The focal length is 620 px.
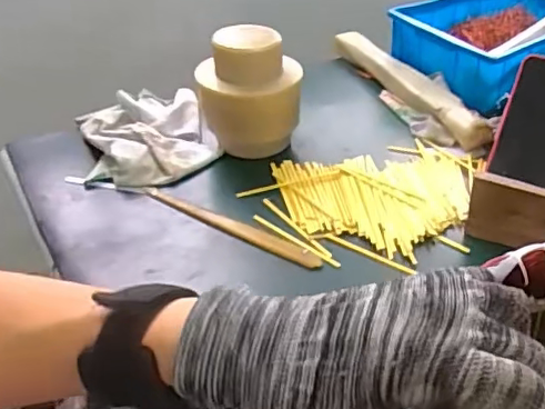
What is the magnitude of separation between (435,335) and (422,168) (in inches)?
18.10

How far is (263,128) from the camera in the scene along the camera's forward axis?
2.144 feet

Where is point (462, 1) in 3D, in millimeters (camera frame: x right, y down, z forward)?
(284, -306, 894)

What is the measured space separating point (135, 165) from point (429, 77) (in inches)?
14.90

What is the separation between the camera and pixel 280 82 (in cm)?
66.2

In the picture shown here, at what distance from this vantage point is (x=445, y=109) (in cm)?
70.2

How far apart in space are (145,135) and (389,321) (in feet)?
1.622

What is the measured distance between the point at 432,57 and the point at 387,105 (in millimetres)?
86

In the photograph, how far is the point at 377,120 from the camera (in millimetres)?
785

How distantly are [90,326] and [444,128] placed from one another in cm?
52.2

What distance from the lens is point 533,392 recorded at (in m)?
0.204

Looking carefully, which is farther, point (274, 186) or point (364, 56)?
point (364, 56)

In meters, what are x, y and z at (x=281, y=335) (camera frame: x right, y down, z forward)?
(0.004, 0.052, 0.251)

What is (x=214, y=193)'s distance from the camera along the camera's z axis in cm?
64.1

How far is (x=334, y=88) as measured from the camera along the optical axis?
846 millimetres

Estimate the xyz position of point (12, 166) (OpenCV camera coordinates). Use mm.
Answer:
(-267, -40, 713)

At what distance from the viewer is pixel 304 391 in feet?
0.776

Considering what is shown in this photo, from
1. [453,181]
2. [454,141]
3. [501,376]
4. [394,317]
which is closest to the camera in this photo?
[501,376]

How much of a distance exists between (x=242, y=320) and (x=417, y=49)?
623 mm

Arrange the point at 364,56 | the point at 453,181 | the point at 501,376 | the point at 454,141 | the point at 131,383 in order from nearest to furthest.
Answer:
1. the point at 501,376
2. the point at 131,383
3. the point at 453,181
4. the point at 454,141
5. the point at 364,56

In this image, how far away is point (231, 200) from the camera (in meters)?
0.628

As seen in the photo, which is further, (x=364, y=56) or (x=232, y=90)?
(x=364, y=56)

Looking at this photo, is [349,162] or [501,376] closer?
[501,376]
